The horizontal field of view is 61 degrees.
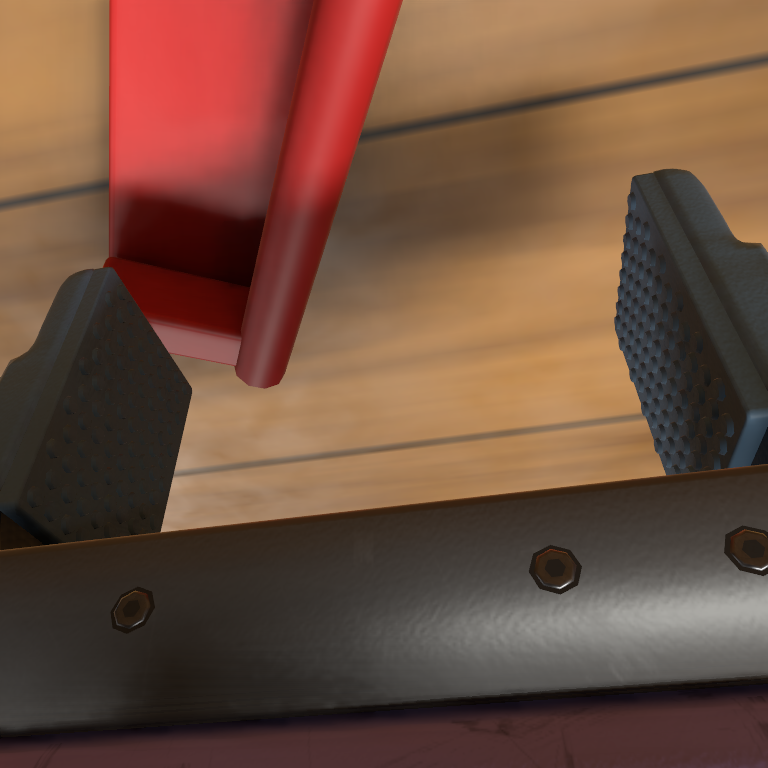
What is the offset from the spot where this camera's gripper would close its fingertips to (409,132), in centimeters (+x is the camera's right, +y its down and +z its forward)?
(0.7, -4.3, 2.4)

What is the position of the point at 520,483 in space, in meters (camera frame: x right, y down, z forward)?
(0.059, 0.043, 0.277)

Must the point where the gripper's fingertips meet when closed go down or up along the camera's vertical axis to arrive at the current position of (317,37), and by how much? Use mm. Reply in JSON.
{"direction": "up", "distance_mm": 40}

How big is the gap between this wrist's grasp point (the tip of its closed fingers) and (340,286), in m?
0.06

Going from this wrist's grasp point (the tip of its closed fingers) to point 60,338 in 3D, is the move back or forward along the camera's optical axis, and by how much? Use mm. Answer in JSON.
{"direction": "back", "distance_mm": 21}

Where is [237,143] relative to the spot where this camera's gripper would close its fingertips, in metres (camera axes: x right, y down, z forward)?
(-0.032, -0.037, 0.015)

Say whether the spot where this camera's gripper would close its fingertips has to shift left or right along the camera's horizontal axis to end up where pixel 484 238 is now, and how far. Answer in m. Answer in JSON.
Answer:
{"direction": "right", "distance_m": 0.029}

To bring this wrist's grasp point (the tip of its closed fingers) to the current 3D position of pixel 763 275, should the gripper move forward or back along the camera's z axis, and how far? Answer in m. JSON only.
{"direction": "back", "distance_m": 0.042}

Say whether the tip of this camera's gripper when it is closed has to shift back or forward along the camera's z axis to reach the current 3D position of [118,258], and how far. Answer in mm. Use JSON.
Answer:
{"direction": "forward", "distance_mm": 38}

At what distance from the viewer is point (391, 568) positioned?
2.54 inches

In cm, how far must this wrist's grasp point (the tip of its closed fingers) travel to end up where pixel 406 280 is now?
6.1

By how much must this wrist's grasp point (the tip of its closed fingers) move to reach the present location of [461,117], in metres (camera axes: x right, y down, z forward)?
(0.019, -0.045, 0.022)

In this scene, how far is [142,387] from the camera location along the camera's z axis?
0.413 feet

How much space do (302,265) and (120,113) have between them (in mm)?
51

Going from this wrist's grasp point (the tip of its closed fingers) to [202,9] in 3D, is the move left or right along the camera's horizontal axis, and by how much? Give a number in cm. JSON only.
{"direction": "left", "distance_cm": 3.4}

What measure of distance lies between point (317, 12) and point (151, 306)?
8.4 cm

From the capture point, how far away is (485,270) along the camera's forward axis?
0.19 meters

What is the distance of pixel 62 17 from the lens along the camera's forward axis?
0.440 feet

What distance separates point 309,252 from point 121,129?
5.0cm

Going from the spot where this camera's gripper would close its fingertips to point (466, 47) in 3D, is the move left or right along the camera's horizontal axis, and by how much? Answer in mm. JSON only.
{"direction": "right", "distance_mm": 19}
